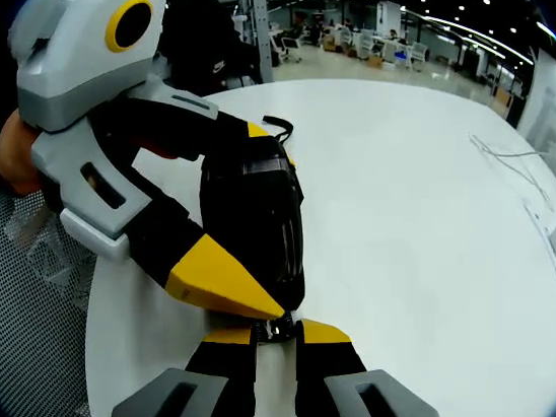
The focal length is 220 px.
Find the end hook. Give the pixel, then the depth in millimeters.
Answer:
(277, 327), 109 millimeters

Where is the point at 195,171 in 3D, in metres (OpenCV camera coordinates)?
(-0.098, -0.044, 0.239)

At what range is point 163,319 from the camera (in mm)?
126

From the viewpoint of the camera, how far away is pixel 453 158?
21.6cm

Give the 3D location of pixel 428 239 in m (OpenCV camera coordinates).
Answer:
(0.126, 0.025, 0.146)

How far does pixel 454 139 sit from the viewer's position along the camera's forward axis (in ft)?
0.82

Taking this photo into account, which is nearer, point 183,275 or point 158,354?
point 183,275

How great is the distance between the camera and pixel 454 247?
0.14 metres

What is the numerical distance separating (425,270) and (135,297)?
230 mm

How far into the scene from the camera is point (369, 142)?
243 mm

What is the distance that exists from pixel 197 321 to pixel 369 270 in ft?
0.42

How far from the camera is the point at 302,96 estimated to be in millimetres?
354

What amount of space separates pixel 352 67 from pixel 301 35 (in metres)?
2.07

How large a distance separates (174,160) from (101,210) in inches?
9.09

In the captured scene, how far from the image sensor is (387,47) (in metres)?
2.60

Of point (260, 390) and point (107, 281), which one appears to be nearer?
point (260, 390)

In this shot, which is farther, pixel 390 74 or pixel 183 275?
pixel 390 74

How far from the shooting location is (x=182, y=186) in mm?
224
